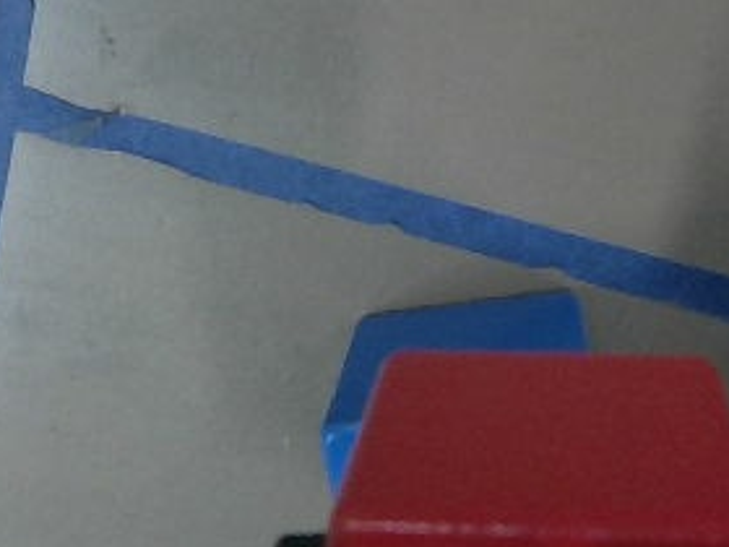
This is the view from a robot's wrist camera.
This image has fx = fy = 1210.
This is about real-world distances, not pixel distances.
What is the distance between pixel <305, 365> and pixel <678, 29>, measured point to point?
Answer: 10.8 centimetres
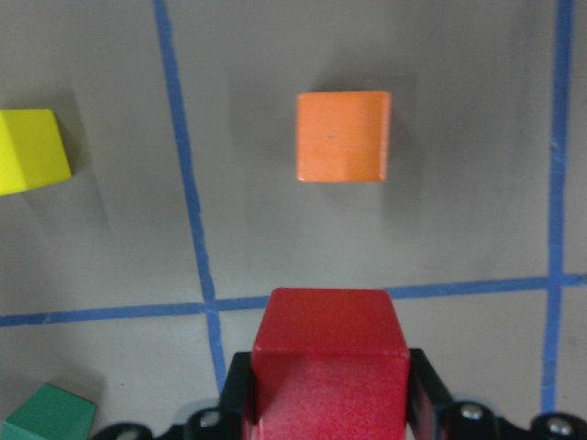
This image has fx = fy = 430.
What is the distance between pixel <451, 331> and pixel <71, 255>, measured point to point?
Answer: 29.0 centimetres
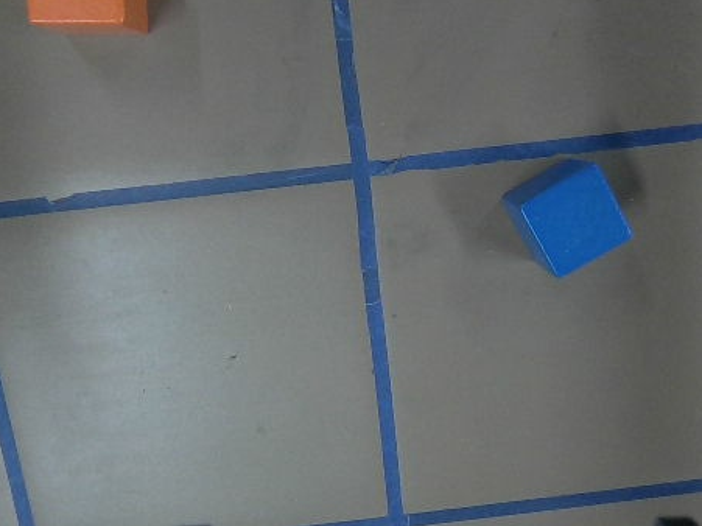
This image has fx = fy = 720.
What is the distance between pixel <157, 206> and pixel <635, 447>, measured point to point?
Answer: 34.9 centimetres
